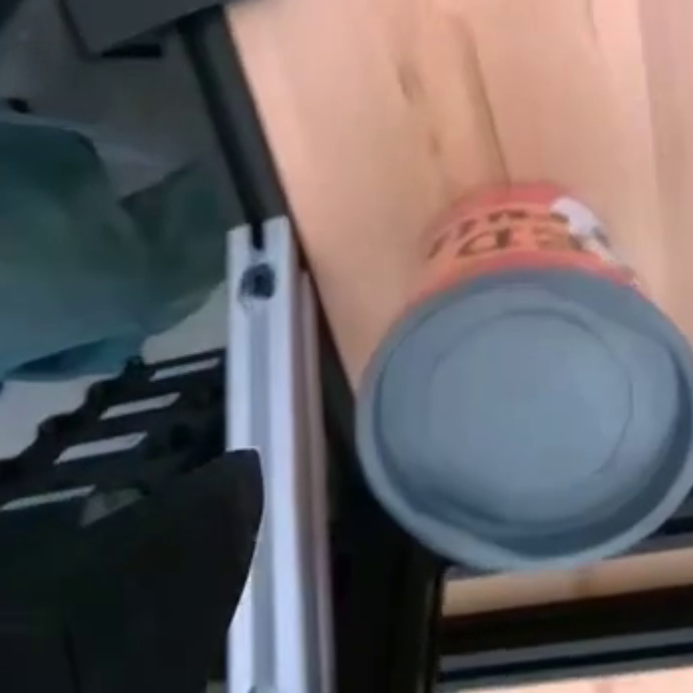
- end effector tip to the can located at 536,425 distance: 10 millimetres
